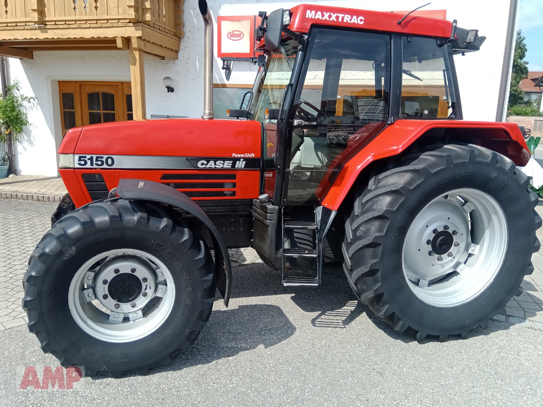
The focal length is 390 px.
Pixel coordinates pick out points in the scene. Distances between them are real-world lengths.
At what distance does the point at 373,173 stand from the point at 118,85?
25.6 ft

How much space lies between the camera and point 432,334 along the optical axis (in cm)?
278

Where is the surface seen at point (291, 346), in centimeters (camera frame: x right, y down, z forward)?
(14, 100, 275)

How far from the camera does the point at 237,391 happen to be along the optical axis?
7.53 ft

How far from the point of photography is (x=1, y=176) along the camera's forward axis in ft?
28.9

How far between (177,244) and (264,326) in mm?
1058

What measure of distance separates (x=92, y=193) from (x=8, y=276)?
6.12 ft

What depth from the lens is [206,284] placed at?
2.46 m

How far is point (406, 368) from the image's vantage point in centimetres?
254

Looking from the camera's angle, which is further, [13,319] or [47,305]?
[13,319]

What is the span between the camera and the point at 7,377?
7.81 ft

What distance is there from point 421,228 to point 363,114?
3.13 ft

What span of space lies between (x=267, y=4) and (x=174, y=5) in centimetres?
188

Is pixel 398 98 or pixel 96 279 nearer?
pixel 96 279

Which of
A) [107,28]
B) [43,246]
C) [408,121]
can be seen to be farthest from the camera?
[107,28]

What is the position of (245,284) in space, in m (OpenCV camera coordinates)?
(-0.24, 0.77, 3.75)

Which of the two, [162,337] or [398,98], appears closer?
[162,337]

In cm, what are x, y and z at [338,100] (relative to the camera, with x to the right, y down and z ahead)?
(49, -75, 286)

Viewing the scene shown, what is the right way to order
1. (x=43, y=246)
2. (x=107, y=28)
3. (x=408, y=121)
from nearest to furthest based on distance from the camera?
1. (x=43, y=246)
2. (x=408, y=121)
3. (x=107, y=28)

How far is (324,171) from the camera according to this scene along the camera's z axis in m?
2.97

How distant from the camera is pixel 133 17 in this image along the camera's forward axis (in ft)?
22.5

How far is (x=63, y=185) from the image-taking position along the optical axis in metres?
8.30

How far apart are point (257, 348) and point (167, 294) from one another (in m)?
0.74
